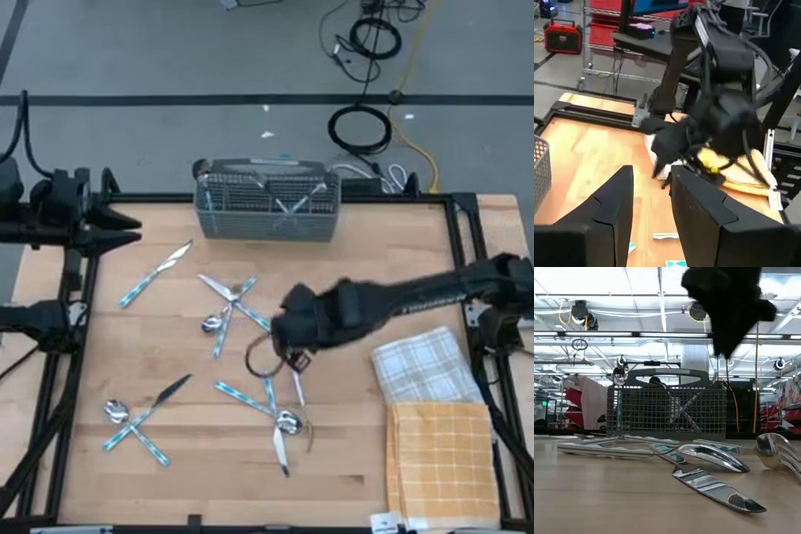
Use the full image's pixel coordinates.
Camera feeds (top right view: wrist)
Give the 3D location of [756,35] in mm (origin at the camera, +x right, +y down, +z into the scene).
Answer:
(1613, -1787, 4686)

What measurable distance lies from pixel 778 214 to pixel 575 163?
0.579 metres

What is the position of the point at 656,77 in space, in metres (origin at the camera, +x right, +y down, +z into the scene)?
(-0.141, -0.697, 3.017)

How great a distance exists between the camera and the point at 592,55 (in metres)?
2.890

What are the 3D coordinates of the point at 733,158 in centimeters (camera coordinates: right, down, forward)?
(9.5, 3.8, 37.4)

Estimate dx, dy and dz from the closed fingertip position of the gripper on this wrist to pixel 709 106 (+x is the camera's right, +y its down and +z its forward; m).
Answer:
(0.068, -0.061, 0.269)

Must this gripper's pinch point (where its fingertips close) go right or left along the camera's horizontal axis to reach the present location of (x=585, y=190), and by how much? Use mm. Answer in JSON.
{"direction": "left", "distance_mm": 205}

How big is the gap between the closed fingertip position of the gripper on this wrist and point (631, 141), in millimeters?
698

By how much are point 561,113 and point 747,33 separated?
4709mm

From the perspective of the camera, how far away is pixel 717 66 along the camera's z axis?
1.226ft

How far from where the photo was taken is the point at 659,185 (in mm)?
672

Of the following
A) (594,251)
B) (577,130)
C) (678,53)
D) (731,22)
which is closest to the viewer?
(594,251)

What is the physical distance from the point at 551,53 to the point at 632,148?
10.448 feet

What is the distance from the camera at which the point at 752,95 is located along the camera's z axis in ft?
1.262

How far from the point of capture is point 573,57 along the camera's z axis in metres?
3.348

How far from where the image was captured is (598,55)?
116.29 inches

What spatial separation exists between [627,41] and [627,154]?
2.491ft

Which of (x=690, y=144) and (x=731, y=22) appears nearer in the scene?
(x=690, y=144)

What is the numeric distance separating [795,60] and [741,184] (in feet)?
1.247

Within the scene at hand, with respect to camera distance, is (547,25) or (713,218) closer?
(713,218)

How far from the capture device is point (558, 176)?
2.001 ft

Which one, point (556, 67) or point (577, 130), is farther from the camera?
point (556, 67)

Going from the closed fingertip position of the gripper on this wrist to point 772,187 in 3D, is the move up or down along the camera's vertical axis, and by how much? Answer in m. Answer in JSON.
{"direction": "down", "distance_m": 0.137}

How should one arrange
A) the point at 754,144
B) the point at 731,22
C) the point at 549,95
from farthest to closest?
the point at 731,22, the point at 549,95, the point at 754,144

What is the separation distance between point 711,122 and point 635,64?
2972mm

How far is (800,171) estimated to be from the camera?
94.5cm

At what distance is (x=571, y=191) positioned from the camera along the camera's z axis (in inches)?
22.99
